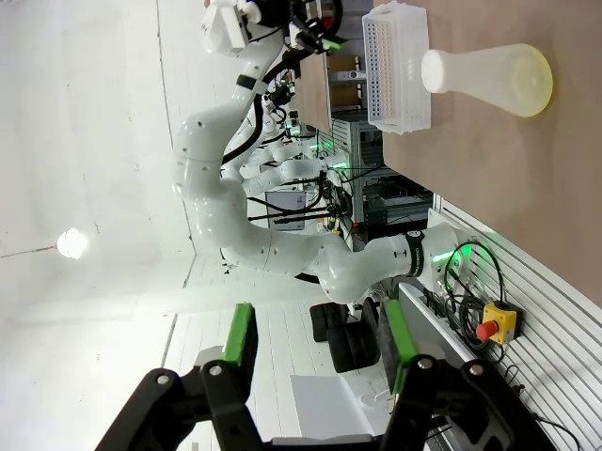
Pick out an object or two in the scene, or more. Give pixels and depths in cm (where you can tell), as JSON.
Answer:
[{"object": "flask", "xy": [489, 79], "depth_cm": 32.6}, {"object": "basket", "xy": [395, 66]}]

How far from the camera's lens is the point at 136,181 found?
382.4 centimetres

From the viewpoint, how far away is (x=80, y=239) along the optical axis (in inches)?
146.84

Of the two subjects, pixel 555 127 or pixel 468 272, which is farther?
pixel 468 272

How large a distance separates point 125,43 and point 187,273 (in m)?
2.904

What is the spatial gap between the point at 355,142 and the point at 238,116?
4.251ft

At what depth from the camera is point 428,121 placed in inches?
26.55

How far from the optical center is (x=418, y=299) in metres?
1.071

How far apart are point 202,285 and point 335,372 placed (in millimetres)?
1897

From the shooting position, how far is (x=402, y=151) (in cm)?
85.6

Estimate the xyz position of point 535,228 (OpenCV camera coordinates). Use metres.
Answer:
(0.340, -0.001, 0.417)

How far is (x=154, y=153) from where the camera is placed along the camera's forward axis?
3.749 m

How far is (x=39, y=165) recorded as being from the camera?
3.418 metres

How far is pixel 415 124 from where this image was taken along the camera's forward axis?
669 mm

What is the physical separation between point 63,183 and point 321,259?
423.9 centimetres

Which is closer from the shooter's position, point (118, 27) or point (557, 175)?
point (557, 175)

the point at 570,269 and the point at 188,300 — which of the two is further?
the point at 188,300

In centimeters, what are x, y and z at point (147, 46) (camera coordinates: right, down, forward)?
(-179.8, -211.6, 325.1)
